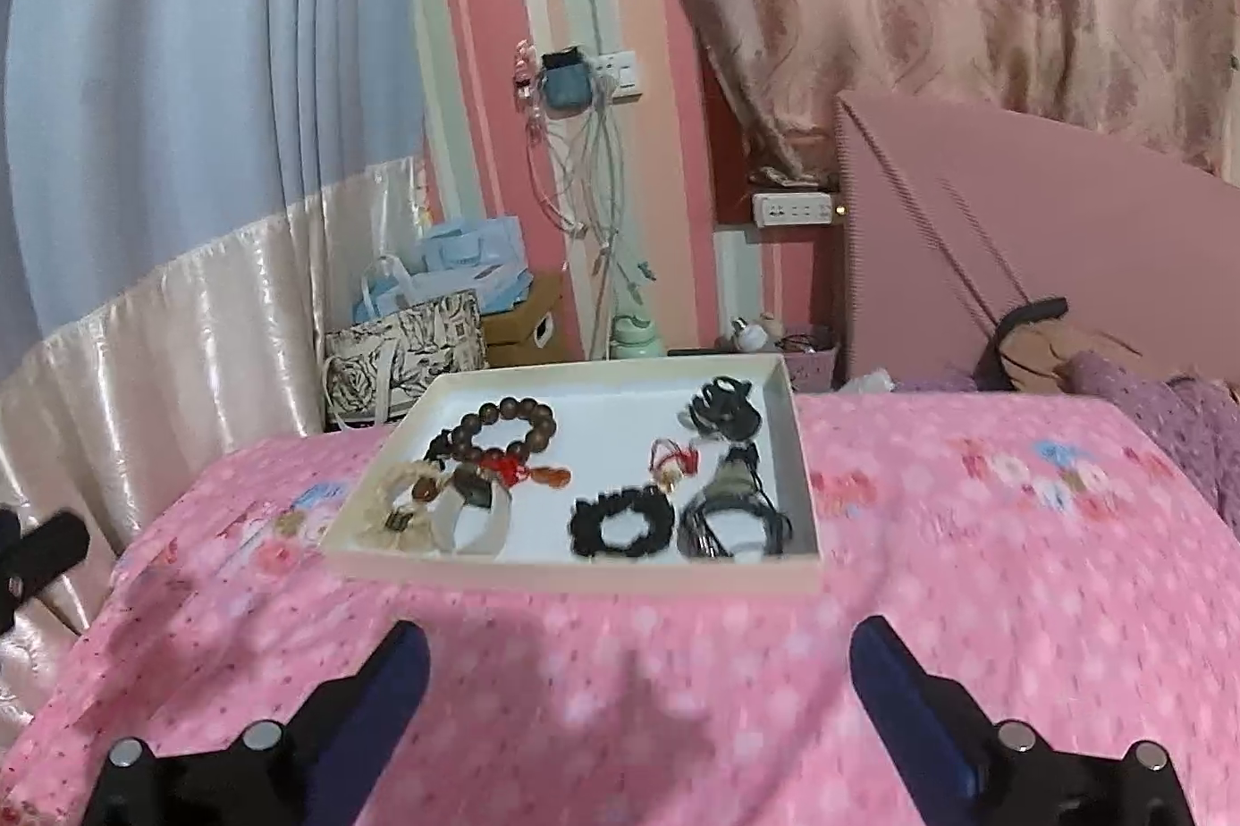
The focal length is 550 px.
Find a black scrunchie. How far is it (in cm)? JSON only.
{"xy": [646, 501], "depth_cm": 37.8}
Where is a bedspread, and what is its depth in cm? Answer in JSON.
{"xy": [636, 819], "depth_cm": 21.2}
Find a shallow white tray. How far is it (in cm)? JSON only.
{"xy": [612, 408], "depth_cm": 49.0}
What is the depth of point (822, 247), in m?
0.985
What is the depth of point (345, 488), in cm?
42.6
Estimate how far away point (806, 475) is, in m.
0.338
